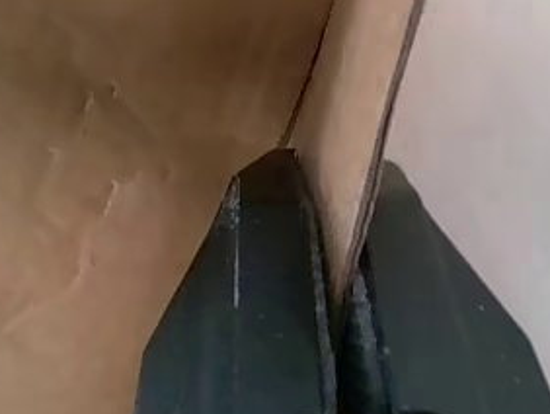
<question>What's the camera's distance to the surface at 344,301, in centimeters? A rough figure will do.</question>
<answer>7 centimeters.</answer>
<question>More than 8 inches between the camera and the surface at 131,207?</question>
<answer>No.</answer>
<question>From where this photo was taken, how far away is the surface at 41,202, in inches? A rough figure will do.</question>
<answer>4 inches.</answer>
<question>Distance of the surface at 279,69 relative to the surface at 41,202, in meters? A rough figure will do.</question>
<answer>0.03 meters.</answer>
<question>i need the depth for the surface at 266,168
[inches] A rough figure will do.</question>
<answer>3 inches.</answer>
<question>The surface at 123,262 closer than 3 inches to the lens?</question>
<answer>No.</answer>
